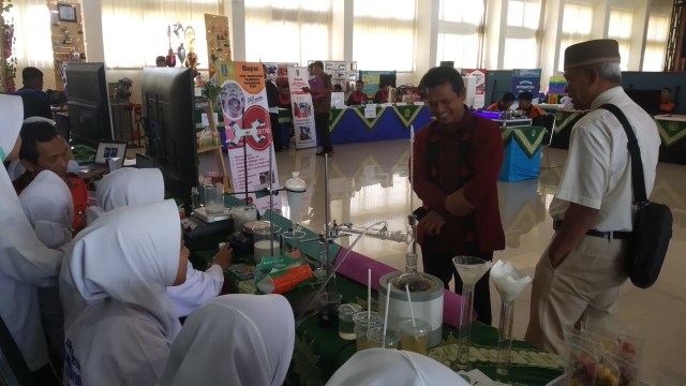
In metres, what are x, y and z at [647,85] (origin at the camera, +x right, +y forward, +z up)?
(5.84, 9.37, 2.06)

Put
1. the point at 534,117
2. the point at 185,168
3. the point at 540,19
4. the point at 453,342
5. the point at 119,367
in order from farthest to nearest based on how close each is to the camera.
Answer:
the point at 540,19 → the point at 534,117 → the point at 185,168 → the point at 453,342 → the point at 119,367

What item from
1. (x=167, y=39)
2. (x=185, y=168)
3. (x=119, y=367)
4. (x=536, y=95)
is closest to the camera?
(x=119, y=367)

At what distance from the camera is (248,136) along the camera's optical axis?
11.9 ft

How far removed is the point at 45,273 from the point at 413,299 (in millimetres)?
1209

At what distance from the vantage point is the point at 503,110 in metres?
7.37

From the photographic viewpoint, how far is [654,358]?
2.44 m

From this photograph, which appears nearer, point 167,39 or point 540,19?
point 167,39

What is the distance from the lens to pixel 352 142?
31.0 ft

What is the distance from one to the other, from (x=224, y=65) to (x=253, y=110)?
38 cm

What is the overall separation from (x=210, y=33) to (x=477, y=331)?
9.15 metres

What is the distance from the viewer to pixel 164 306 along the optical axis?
1232 millimetres

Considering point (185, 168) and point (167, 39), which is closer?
point (185, 168)

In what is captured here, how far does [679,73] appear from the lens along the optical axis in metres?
8.94

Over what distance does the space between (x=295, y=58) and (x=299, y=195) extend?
10200mm

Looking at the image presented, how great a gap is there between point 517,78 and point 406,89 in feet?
8.43

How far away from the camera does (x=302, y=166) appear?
23.8 ft

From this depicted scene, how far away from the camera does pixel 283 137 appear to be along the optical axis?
875cm

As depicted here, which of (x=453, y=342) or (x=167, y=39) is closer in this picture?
(x=453, y=342)

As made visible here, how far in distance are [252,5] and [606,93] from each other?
10102mm

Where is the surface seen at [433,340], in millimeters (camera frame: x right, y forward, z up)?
(233, 1256, -378)

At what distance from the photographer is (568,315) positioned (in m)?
1.83

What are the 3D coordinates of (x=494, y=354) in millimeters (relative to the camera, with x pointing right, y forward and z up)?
(390, 1259, -415)
